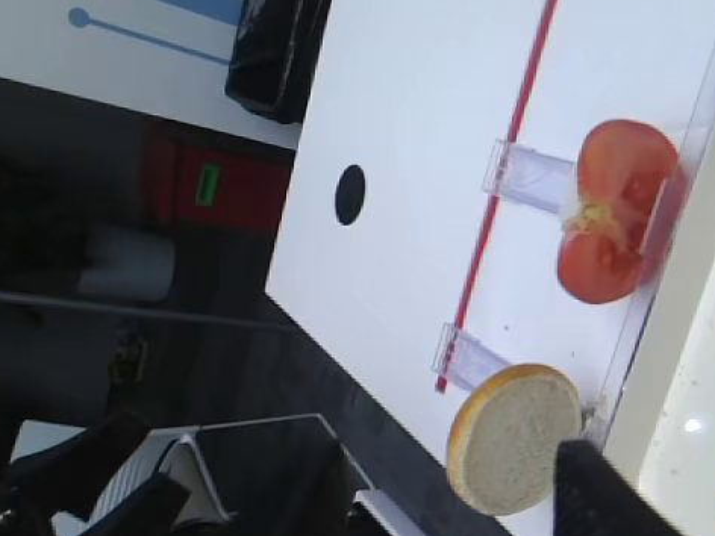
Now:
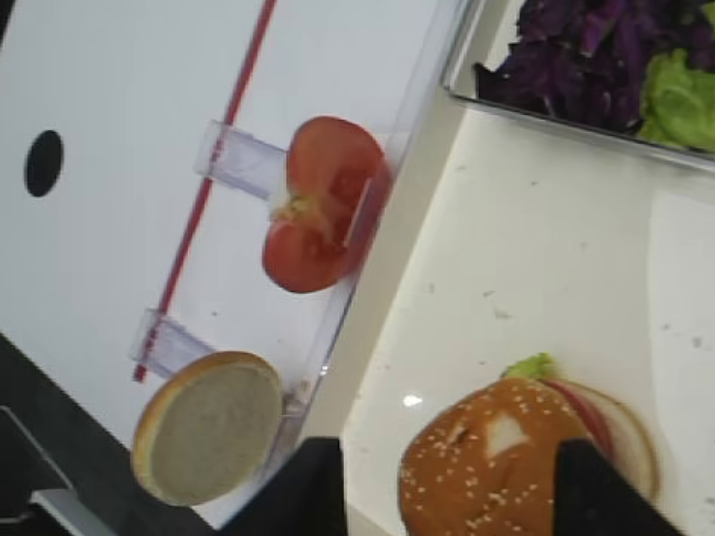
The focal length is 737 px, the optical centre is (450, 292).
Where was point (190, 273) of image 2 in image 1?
[481, 289]
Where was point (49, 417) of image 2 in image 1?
[353, 421]
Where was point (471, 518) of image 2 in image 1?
out of view
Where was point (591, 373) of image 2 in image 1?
out of view
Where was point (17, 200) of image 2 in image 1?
[330, 229]
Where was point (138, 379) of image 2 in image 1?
[440, 390]
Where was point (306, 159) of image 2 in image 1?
[597, 165]
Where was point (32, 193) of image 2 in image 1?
[341, 221]
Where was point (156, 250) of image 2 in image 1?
[450, 269]
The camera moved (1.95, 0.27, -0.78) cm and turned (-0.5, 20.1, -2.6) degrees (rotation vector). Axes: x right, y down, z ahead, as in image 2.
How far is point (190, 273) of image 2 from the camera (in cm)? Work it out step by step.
In image 1: (481, 289)
Lens distortion: small
Without the rotation = (481, 289) rotated by (0.5, -20.1, 2.6) degrees = (215, 278)
Parallax in x = 215 - 190 = 25 px
Pixels from centre = 215 - 450 = -235 px
Depth = (focal length * move right - pixels from centre * move ahead) / parallax = (737 * 1.95 - (-235) * (-0.78)) / 25 = (1437.15 - 183.3) / 25 = 1253.85 / 25 = 50.2 cm
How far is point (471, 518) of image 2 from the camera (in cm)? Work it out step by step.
In image 1: out of view, so can't triangulate
Depth by eye: about 28.6 cm
